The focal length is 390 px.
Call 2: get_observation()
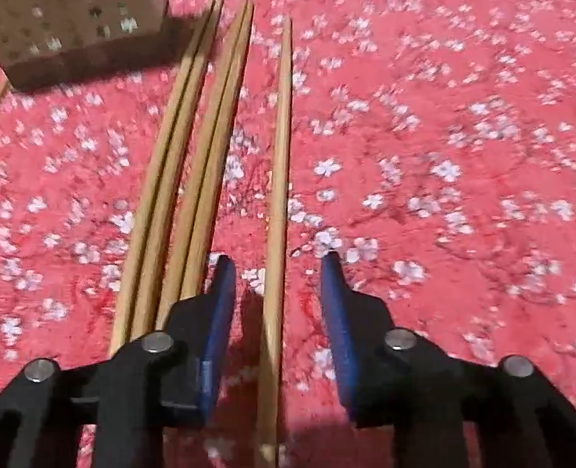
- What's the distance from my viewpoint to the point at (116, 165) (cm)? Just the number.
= 18.0
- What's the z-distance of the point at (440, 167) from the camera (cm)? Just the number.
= 17.0
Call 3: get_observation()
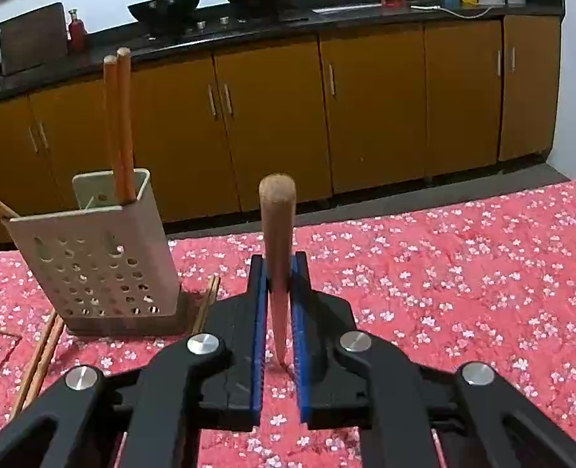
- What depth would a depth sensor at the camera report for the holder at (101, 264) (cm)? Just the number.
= 29.8
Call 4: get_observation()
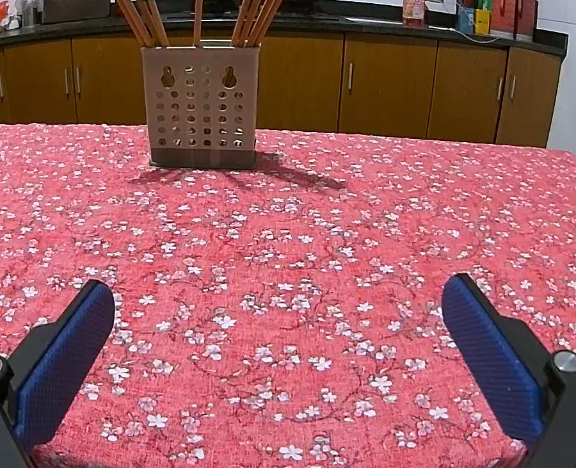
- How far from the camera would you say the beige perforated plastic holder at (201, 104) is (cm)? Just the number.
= 41.2
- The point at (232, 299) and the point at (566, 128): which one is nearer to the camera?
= point at (232, 299)
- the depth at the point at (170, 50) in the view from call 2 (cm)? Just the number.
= 22.5
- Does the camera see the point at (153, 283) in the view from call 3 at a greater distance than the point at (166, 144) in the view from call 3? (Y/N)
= N
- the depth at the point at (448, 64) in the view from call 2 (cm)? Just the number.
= 20.8
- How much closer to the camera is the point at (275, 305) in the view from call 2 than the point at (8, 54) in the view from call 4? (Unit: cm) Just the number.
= 114.1
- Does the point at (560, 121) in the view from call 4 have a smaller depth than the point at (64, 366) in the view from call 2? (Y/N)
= N
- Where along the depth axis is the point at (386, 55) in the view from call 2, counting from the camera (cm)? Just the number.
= 21.4
